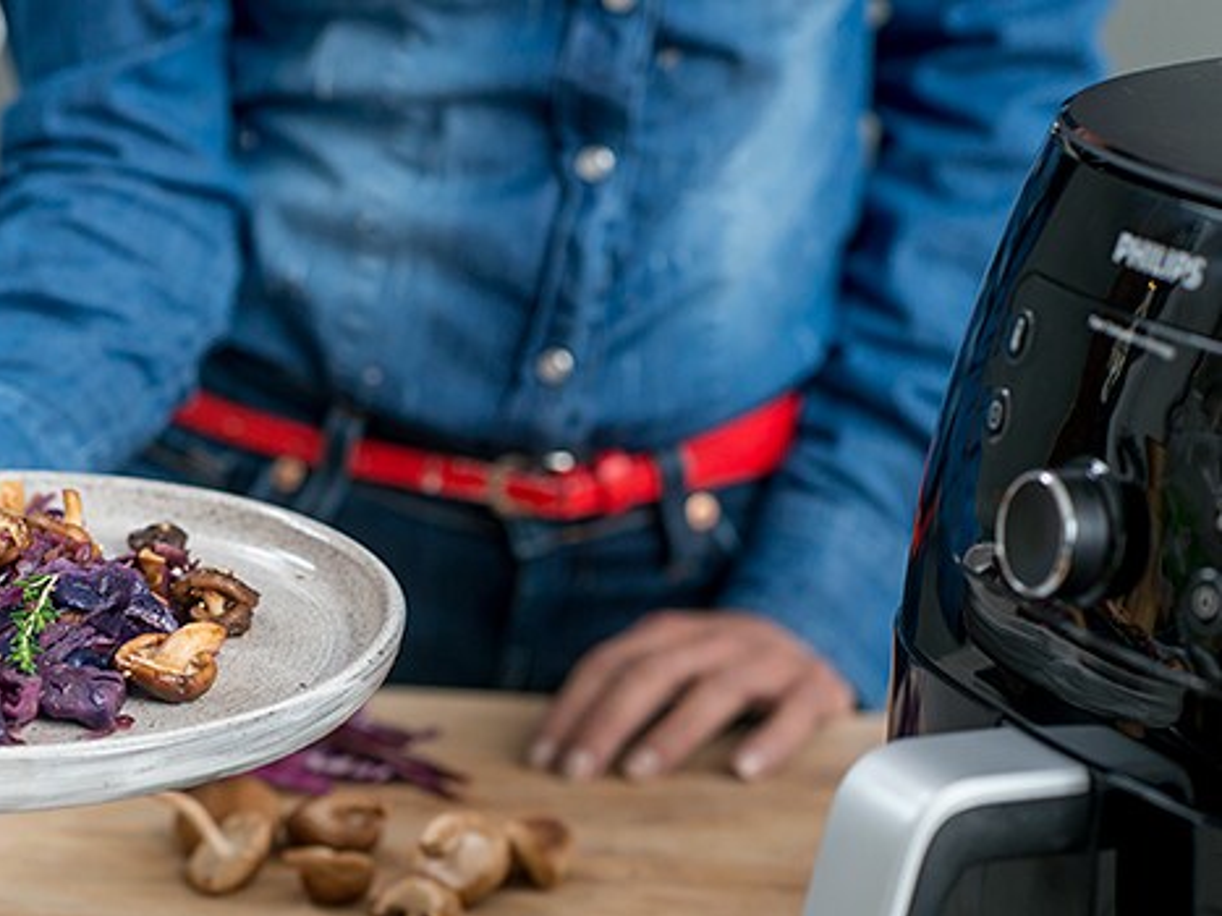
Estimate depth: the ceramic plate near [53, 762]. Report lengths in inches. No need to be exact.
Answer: 42
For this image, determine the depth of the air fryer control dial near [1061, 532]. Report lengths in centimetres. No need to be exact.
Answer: 101
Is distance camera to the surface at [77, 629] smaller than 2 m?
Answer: yes
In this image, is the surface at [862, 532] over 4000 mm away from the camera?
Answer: no
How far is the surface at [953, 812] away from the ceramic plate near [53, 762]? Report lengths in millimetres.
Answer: 251
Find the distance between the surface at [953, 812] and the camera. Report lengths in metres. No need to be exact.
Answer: 1.00
